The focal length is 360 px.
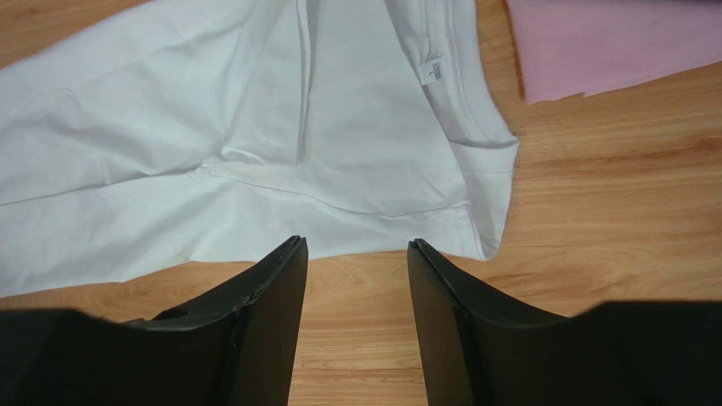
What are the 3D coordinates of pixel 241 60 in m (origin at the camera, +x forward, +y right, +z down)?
(0.275, -0.087, -0.107)

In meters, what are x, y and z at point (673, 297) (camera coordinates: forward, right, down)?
(0.277, 0.244, 0.074)

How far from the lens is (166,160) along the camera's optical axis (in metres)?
0.318

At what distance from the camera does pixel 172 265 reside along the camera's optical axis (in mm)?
361

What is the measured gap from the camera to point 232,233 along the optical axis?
0.333 metres

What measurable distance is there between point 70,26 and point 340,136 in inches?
9.37

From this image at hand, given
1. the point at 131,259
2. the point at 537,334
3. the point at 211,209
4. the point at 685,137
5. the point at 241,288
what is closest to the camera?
the point at 537,334

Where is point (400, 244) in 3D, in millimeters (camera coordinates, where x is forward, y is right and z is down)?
(305, 37, 36)

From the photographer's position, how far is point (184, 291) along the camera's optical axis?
1.218ft

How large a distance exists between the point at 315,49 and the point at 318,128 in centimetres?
5.7

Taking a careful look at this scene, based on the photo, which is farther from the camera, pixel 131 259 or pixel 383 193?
pixel 131 259

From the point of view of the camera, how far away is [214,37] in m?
0.272

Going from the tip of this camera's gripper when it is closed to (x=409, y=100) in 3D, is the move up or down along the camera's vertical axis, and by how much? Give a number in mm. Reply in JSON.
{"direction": "up", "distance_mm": 90}

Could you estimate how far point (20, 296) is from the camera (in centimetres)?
42.3

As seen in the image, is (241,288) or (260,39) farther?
(260,39)

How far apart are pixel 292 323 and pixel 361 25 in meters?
0.208

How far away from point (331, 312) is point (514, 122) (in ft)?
0.747

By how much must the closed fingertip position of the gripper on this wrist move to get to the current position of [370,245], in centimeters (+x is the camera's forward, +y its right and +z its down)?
(16.2, 1.3, 2.0)

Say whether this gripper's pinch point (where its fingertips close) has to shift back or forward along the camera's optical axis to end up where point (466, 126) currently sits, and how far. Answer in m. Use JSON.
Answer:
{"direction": "forward", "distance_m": 0.111}

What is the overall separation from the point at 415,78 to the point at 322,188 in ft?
0.366

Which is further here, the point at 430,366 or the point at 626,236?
the point at 626,236

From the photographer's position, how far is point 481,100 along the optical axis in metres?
0.251

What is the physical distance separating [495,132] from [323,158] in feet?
0.427

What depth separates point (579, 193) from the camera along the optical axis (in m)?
0.263

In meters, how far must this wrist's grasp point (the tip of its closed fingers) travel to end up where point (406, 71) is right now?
0.156

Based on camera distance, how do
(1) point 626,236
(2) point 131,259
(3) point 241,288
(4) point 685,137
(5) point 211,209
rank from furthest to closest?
1. (2) point 131,259
2. (5) point 211,209
3. (1) point 626,236
4. (4) point 685,137
5. (3) point 241,288

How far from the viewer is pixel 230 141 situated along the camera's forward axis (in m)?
0.300
